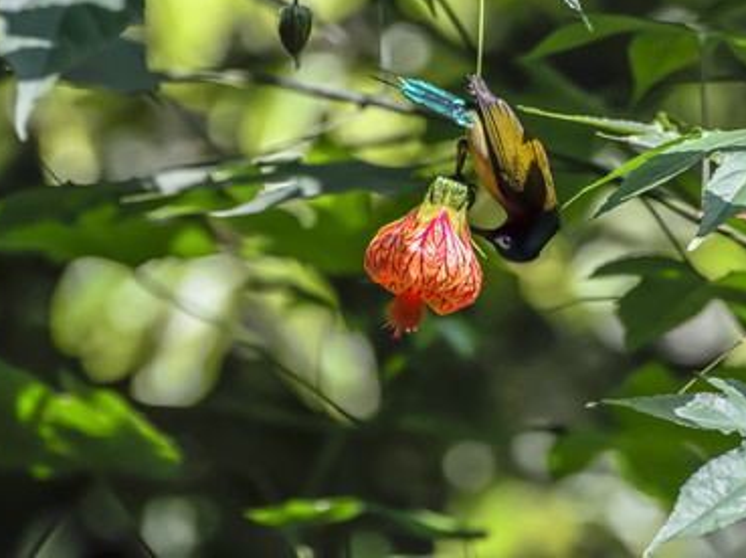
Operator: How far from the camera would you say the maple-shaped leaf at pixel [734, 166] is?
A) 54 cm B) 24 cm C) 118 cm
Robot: A) 54 cm
